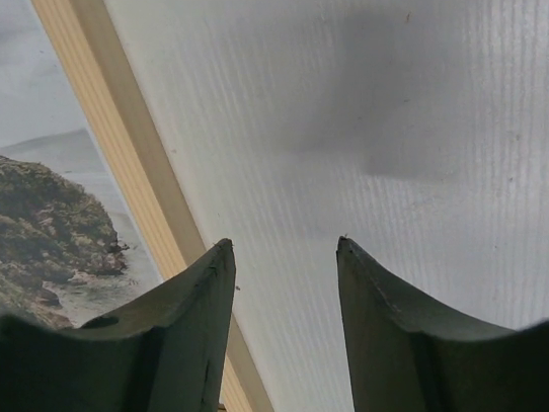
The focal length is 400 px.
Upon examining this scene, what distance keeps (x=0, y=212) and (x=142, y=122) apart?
0.14 m

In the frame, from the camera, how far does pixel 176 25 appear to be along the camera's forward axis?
0.18 meters

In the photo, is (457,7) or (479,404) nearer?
(479,404)

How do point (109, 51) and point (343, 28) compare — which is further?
point (109, 51)

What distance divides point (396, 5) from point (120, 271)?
21.2cm

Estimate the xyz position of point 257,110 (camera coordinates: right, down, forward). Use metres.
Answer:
(-0.007, -0.044, 0.181)

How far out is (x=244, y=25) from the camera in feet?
0.54

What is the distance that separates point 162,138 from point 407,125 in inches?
4.73

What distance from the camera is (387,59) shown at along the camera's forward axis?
151 mm

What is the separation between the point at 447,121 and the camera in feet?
0.50

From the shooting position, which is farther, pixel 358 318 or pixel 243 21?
pixel 243 21

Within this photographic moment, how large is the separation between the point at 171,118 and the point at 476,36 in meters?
0.14

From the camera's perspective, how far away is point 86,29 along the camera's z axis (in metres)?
0.17

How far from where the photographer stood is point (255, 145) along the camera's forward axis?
0.19m

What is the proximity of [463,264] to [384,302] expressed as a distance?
4.62 inches

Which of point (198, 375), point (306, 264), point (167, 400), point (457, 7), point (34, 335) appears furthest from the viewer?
point (306, 264)

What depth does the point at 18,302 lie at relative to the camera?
308 millimetres

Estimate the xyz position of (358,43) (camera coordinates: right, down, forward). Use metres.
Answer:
(0.034, -0.065, 0.152)

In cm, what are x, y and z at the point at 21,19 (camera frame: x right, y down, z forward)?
(-12.1, -8.9, 18.7)

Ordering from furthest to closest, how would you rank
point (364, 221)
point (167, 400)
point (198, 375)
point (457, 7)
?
point (364, 221) > point (457, 7) > point (198, 375) > point (167, 400)

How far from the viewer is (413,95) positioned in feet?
0.50

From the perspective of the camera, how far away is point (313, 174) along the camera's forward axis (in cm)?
18.5

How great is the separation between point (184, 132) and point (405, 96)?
0.11 m
